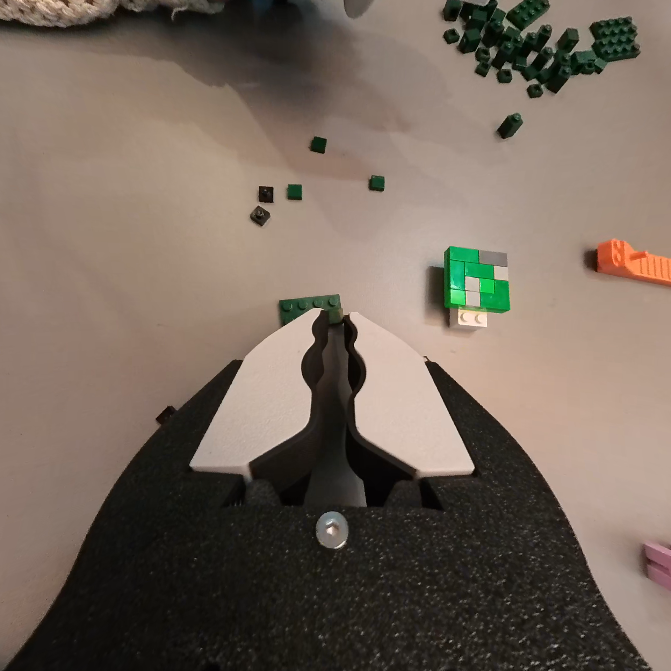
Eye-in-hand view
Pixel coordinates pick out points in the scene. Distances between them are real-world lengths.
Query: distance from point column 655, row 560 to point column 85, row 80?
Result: 40.0 centimetres.
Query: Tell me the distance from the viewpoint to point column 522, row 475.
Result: 6.2 centimetres.
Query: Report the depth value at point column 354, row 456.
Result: 7.4 centimetres.
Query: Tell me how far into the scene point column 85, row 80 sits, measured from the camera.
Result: 16.3 centimetres.
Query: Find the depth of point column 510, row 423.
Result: 15.1 centimetres.
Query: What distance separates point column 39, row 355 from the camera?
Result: 13.4 centimetres.
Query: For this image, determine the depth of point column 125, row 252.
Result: 14.7 centimetres.
